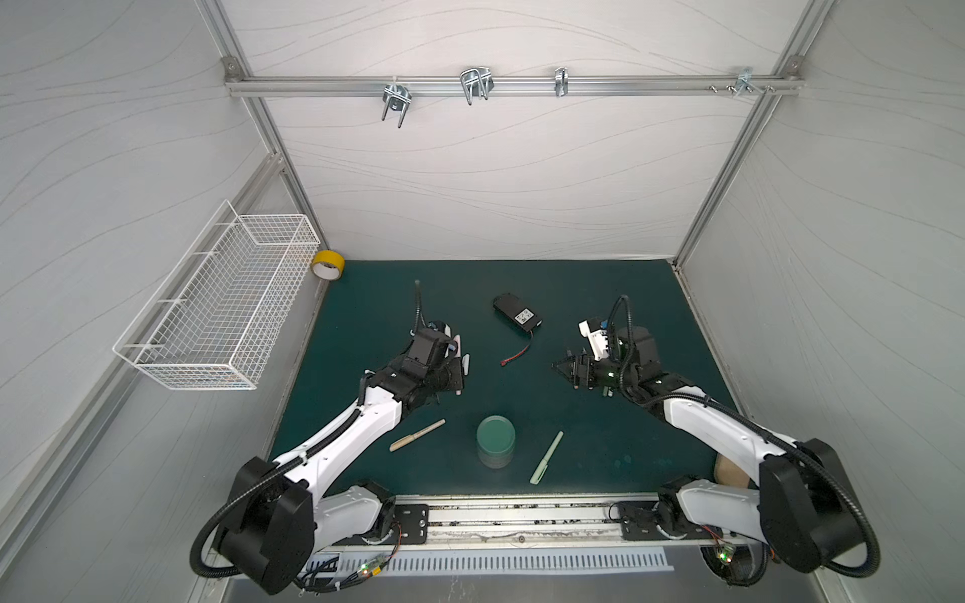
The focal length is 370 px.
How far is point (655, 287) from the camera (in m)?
1.210
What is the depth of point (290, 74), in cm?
81.6
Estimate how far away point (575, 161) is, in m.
0.985
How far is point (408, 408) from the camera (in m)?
0.600
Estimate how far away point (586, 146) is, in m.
0.961
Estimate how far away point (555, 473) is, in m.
0.820
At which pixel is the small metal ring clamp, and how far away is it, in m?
(562, 85), 0.797 m
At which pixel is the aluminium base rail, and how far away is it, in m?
(453, 520), 0.763 m
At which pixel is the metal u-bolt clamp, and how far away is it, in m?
(396, 96), 0.809 m
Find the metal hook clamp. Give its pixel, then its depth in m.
(477, 81), 0.786 m
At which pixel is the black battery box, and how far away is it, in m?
(506, 302), 1.106 m
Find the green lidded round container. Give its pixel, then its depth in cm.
(495, 435), 76.8 cm
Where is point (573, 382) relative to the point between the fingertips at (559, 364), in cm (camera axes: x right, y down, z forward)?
1.4, 2.1, -8.4
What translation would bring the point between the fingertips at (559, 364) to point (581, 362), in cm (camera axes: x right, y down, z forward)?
3.1, -2.0, -8.2
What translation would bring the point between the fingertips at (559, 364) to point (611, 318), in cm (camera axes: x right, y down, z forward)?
9.0, -11.3, -9.5
